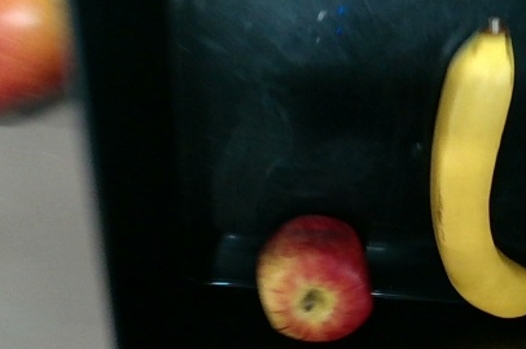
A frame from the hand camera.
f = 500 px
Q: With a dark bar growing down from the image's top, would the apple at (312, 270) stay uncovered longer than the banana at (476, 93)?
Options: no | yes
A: yes
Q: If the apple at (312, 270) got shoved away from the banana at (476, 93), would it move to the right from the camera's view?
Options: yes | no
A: no
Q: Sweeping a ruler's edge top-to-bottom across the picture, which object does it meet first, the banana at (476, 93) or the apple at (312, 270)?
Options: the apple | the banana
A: the banana
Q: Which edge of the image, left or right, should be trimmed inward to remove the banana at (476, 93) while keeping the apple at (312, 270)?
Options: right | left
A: right
